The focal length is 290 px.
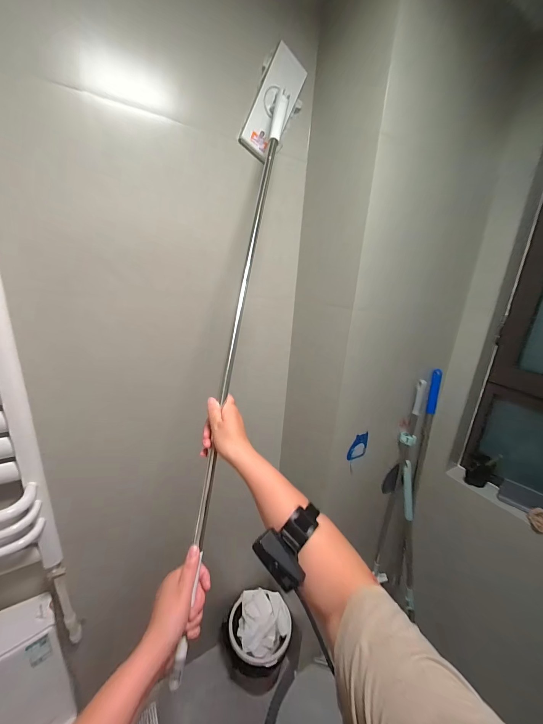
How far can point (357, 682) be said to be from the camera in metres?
0.274

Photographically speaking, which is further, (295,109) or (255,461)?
(295,109)

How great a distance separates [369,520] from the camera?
1.215 m

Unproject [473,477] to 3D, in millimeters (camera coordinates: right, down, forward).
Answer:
(826, 471, 1184)

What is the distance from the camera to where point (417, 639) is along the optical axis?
0.298 metres

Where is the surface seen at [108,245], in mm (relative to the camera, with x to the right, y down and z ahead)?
(-452, -321, 802)

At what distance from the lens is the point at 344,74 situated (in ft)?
2.392

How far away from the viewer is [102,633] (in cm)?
97.5

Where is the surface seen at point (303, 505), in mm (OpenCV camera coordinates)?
(46, 206, 417)

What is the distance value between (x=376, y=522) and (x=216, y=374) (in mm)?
898

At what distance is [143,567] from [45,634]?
377mm

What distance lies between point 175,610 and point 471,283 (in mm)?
1231

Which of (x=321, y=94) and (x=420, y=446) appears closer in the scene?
(x=321, y=94)

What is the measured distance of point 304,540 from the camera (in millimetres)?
380

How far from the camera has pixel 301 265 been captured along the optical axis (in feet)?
3.108

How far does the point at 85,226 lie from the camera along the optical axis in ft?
2.512

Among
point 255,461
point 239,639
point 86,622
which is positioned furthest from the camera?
point 239,639

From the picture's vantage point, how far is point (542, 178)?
92.1cm

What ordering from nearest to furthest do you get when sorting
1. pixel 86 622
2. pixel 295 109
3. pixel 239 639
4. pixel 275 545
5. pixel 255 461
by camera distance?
pixel 275 545, pixel 255 461, pixel 295 109, pixel 86 622, pixel 239 639

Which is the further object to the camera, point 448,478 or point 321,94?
point 448,478

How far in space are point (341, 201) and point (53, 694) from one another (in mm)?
1584

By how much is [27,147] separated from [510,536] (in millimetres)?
1840

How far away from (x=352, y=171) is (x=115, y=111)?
56.6cm
